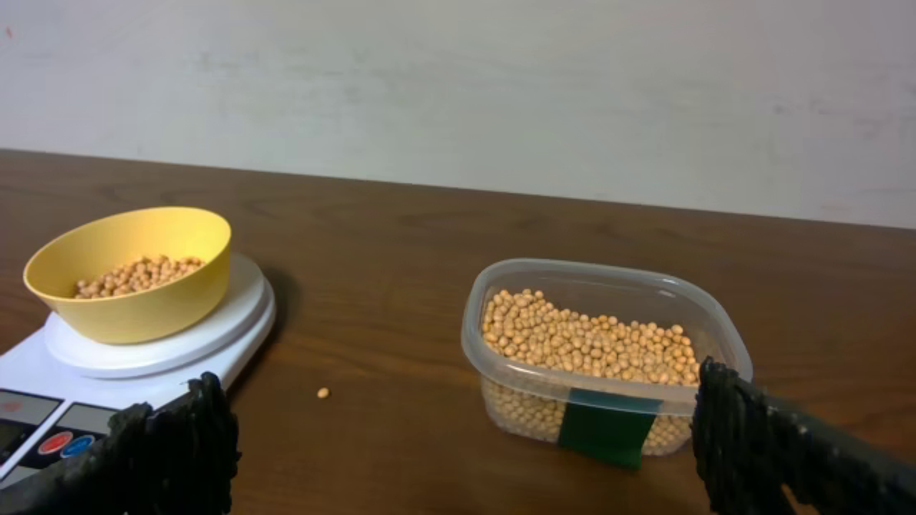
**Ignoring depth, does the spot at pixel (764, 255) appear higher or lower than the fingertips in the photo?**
higher

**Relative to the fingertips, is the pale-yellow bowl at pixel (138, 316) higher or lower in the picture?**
higher

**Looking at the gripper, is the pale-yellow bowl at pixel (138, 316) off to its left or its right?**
left

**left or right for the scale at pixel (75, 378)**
left

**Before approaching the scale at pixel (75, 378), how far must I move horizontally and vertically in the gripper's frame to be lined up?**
23.9cm left / 12.0cm down

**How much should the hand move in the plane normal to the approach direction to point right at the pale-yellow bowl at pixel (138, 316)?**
19.1cm left / 7.8cm down

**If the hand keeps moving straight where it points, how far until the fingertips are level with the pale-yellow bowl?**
16.4cm

